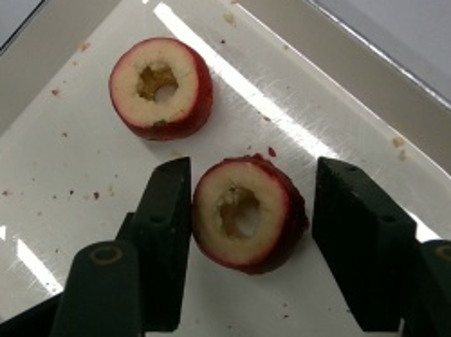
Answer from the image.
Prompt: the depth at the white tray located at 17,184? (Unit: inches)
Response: 5.3 inches.

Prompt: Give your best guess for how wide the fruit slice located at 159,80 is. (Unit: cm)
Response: 2.9 centimeters.

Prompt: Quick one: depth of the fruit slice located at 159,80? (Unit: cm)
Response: 11.8 centimeters.

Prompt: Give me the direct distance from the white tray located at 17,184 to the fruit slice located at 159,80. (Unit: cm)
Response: 6.4 centimeters.

